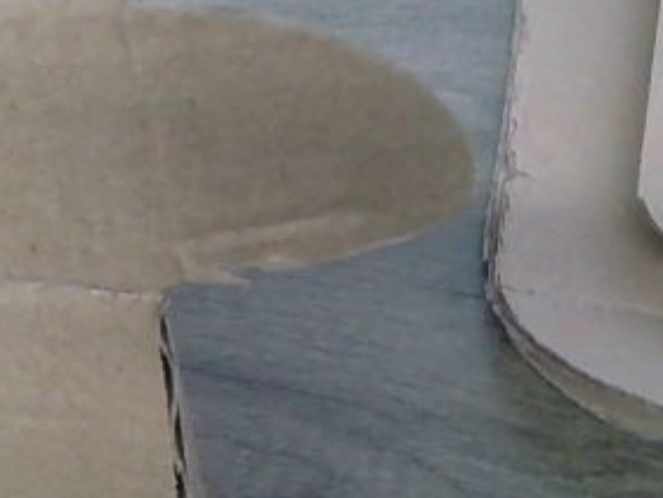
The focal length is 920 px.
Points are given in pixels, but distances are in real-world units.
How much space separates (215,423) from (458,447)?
65 millimetres

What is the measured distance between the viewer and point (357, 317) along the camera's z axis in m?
0.28

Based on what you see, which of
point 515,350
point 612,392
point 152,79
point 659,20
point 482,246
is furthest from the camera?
point 659,20

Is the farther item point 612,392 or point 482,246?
point 482,246

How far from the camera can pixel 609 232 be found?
278 mm

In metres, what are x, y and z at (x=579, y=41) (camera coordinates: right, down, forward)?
(0.084, -0.072, 0.336)

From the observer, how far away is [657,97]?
0.29 meters

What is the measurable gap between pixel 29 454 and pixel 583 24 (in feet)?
0.92

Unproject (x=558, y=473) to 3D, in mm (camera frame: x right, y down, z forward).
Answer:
(56, 56, 242)

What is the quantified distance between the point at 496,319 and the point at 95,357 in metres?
0.19

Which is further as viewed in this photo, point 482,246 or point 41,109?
point 482,246

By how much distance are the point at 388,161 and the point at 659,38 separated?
24.4cm

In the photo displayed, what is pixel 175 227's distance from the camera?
0.09 m

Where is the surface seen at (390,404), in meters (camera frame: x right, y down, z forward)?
(0.015, 0.043, 0.257)

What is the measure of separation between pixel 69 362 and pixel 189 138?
0.113 feet

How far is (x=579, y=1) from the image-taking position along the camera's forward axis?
1.149ft

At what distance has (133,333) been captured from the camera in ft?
0.33

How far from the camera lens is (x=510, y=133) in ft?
1.02

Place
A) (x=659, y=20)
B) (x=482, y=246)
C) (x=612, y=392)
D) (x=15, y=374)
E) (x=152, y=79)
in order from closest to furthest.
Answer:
(x=152, y=79), (x=15, y=374), (x=612, y=392), (x=482, y=246), (x=659, y=20)

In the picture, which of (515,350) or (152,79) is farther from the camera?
(515,350)

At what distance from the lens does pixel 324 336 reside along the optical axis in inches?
10.75

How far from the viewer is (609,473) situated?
242 mm

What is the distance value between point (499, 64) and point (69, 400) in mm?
270
